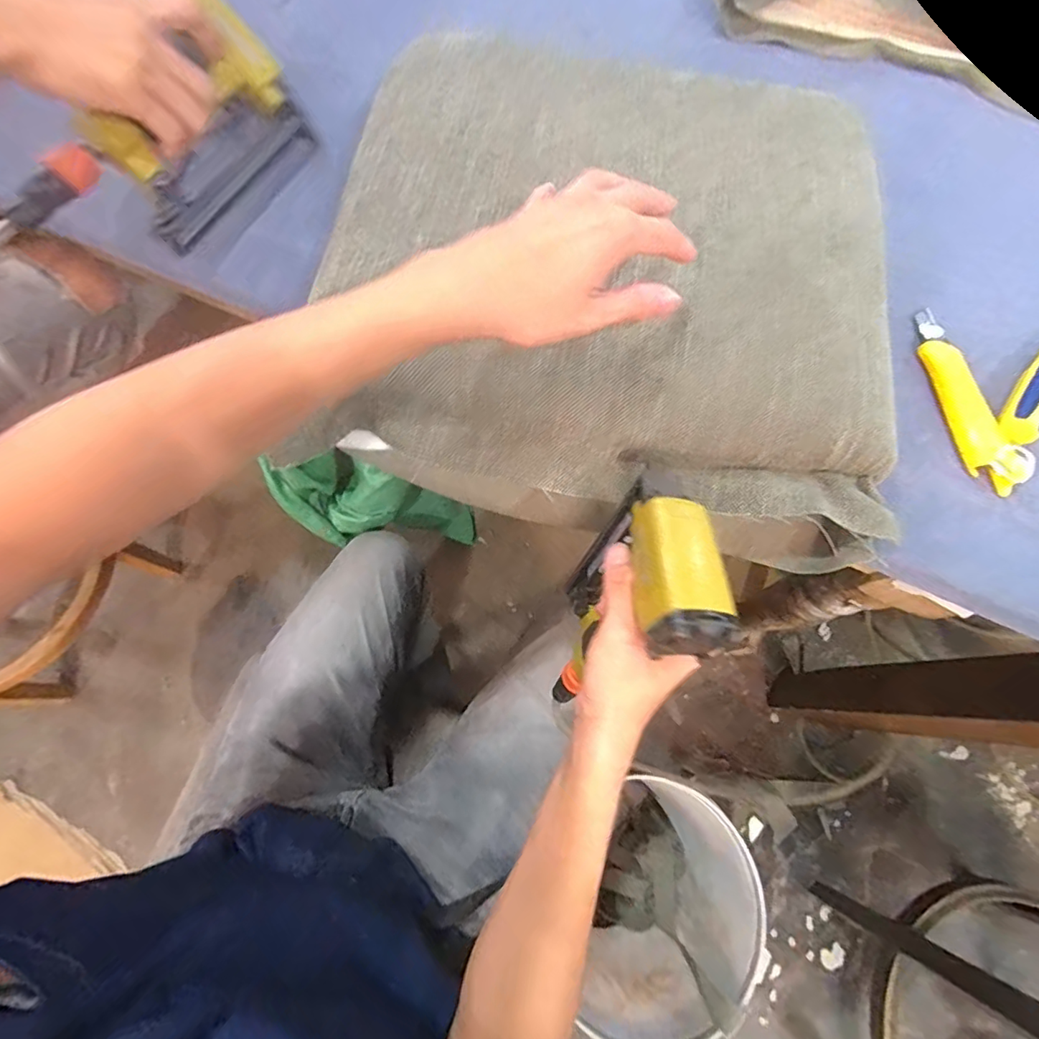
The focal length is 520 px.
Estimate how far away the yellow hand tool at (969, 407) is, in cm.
42.9
